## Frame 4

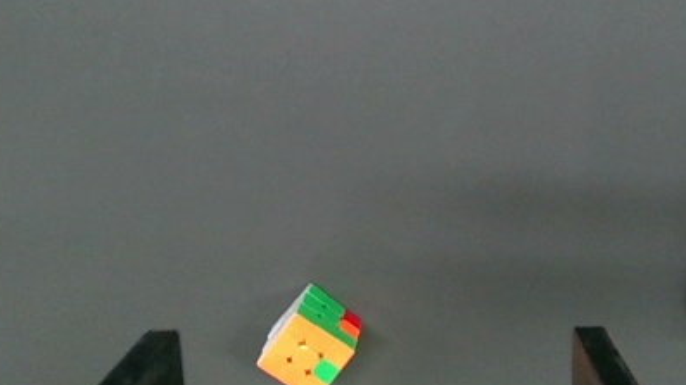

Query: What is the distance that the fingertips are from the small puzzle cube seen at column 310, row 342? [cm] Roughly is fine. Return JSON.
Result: {"estimate_cm": 37}
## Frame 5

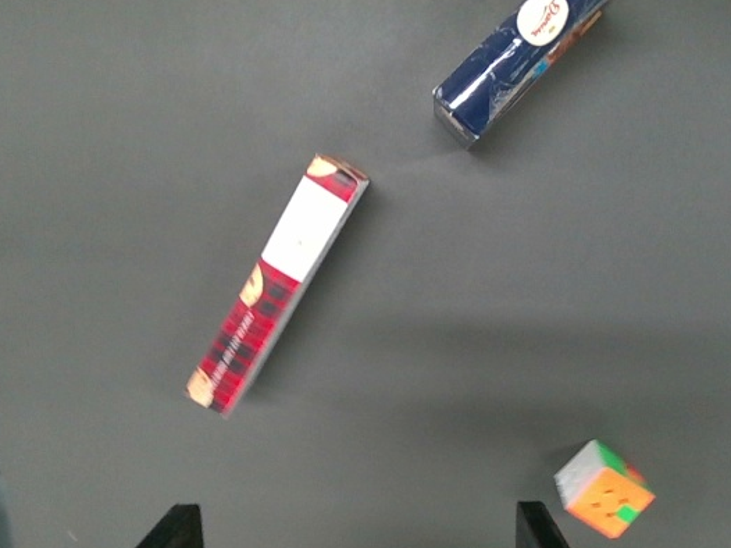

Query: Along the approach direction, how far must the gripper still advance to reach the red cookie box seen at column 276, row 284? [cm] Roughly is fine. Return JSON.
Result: {"estimate_cm": 29}
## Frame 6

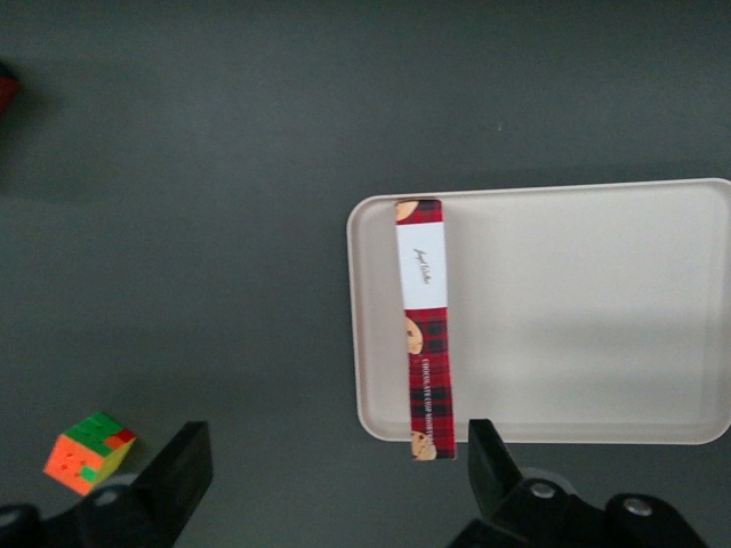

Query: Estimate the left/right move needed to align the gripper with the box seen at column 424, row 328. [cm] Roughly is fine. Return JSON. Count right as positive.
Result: {"right_cm": 6}
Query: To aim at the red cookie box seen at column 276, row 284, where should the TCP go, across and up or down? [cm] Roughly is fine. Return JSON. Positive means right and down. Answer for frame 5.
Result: {"right_cm": -8, "down_cm": -4}
